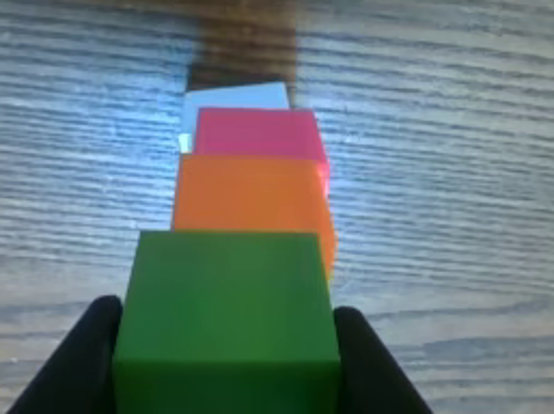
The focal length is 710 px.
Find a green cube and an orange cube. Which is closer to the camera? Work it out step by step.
Green cube: at (229, 361), depth ≈ 7.9 cm
Orange cube: at (242, 192), depth ≈ 11.9 cm
Compare the depths: 7.9 < 11.9
Closer: green cube
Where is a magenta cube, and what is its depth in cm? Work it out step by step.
Location: (238, 130)
Edges: (198, 115), (324, 153)
Apparent size = √((324 - 198)² + (153 - 115)²) = 132 px
True size ≈ 2.8 cm
Depth = focal length · true size / apparent size = 710 · 2.8 / 132 = 15.1 cm
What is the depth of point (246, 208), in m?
0.12
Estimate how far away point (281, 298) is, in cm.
8.8
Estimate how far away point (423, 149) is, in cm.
18.7
